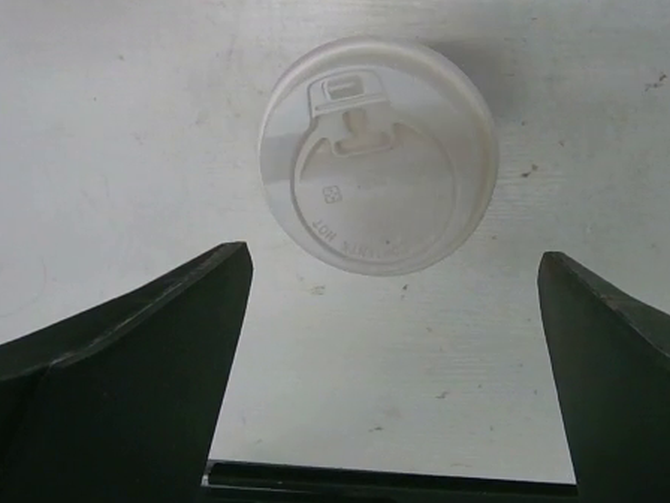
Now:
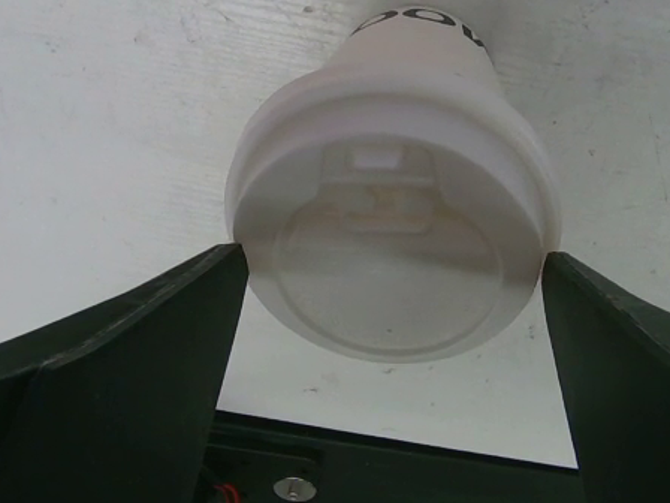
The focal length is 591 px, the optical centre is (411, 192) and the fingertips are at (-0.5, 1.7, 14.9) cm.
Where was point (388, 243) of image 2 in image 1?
[371, 163]
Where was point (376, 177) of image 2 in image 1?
[347, 103]
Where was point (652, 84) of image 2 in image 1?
[593, 74]
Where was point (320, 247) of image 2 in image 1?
[324, 179]
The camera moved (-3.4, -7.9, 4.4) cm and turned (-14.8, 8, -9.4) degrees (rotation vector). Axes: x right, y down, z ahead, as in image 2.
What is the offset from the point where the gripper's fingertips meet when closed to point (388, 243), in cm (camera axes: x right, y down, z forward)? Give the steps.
Same point in image 1: (371, 163)
Lens distortion: small
Corrected for the turn = (371, 163) rotated by (14.8, -8, 9.4) degrees = (301, -11)
Disparity in y = -11 − 243 = -254 px
Pixels from centre = -11 − 192 = -203 px
Depth = (focal length × move down − pixels from centre × move ahead) / disparity = (591 × (-7.9) − (-203) × 4.4) / (-254) = (-4668.9 − (-893.2)) / (-254) = -3775.7 / (-254) = 14.9 cm
Right of the camera = (x − centre x) × depth / focal length = (388 − 411) × 14.9 / 591 = -0.6 cm
Down from the camera = (y − centre y) × depth / focal length = (243 − 192) × 14.9 / 591 = 1.3 cm
From the fingertips = (right, down, depth) − fingertips = (-0.6, 1.3, 14.9) − (-0.5, 1.7, 14.9) = (-0.1, -0.4, 0.0) cm
Between the fingers? yes
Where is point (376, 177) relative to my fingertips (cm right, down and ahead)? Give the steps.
Same point in image 1: (347, 103)
Lens distortion: small
Corrected for the turn = (347, 103) rotated by (14.8, -8, 9.4) degrees = (284, -85)
Disparity in y = -85 − 177 = -262 px
Pixels from centre = -85 − 192 = -277 px
Depth = (focal length × move down − pixels from centre × move ahead) / disparity = (591 × (-7.9) − (-277) × 4.4) / (-262) = (-4668.9 − (-1218.8)) / (-262) = -3450.1 / (-262) = 13.2 cm
Right of the camera = (x − centre x) × depth / focal length = (376 − 411) × 13.2 / 591 = -0.8 cm
Down from the camera = (y − centre y) × depth / focal length = (177 − 192) × 13.2 / 591 = -0.3 cm
From the fingertips = (right, down, depth) − fingertips = (-0.8, -0.3, 13.2) − (-0.5, 1.7, 14.9) = (-0.3, -2.0, -1.7) cm
Between the fingers? no
